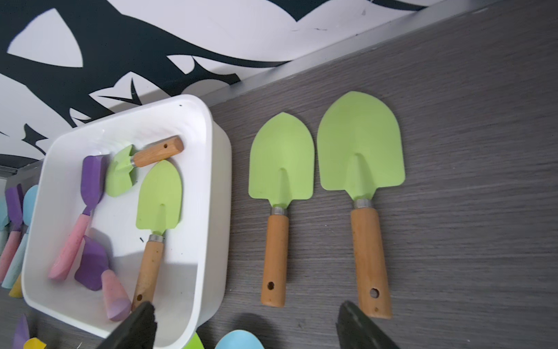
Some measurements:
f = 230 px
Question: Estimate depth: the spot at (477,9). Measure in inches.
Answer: 9.7 inches

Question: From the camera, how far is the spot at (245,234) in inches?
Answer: 10.5 inches

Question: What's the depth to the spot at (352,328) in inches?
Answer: 3.5 inches

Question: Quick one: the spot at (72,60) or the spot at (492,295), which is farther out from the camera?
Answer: the spot at (72,60)

